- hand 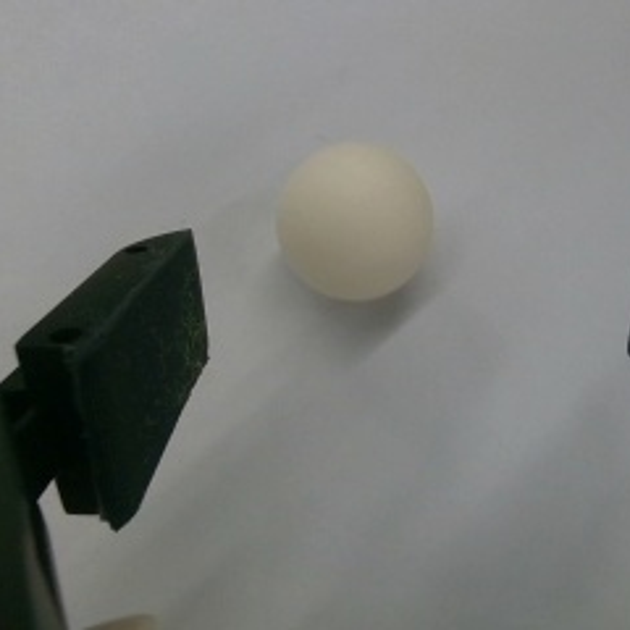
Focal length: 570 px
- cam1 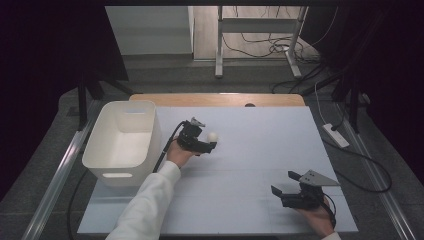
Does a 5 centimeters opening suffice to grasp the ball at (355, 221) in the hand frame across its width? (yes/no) Yes
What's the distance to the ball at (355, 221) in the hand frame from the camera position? The depth at the ball at (355, 221) in the hand frame is 13.1 centimeters.
